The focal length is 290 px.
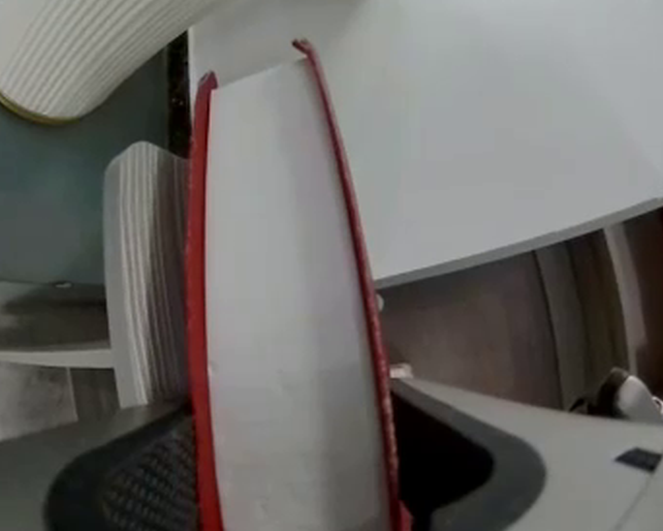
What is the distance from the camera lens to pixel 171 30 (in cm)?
28.6

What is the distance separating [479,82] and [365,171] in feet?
0.899

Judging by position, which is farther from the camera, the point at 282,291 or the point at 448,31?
the point at 448,31

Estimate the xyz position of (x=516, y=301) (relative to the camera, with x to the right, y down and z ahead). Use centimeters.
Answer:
(27.1, 5.4, 40.7)

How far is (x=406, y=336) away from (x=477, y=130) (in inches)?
14.27

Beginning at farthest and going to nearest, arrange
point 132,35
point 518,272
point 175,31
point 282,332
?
point 518,272 > point 175,31 > point 132,35 > point 282,332

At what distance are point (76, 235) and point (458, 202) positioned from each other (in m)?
0.622

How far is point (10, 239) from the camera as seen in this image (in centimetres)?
26.1

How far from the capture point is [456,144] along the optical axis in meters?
0.470

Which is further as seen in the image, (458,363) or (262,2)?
(262,2)

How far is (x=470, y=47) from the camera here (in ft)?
1.528

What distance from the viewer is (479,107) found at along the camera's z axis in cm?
46.1

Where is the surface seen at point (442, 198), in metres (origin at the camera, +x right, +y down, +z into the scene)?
(0.184, -0.107, 0.470)

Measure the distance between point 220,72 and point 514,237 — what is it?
713 mm

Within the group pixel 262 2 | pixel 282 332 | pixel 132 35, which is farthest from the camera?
pixel 262 2

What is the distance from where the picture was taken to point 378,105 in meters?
0.504

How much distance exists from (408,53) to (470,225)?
14.05 inches

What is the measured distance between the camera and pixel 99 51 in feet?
0.814

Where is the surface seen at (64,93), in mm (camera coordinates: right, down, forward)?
(-387, -256, 281)

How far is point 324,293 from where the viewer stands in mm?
84

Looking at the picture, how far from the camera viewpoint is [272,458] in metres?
0.074

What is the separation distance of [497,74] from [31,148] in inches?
32.00

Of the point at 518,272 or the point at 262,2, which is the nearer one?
the point at 518,272
